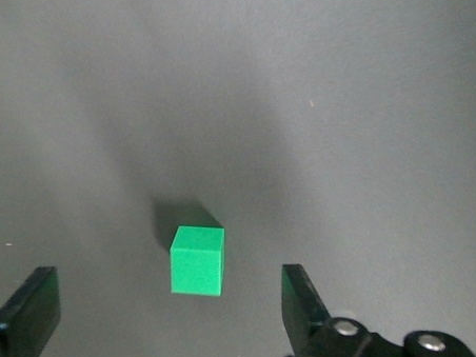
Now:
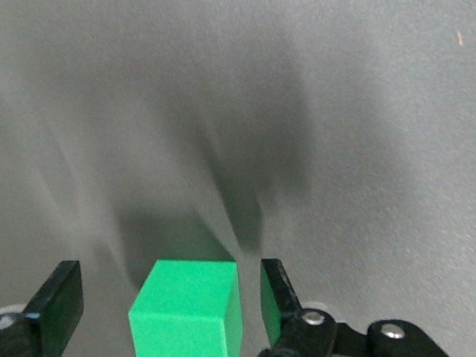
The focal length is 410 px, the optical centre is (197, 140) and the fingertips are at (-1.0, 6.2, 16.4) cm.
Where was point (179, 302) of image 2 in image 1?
[195, 244]
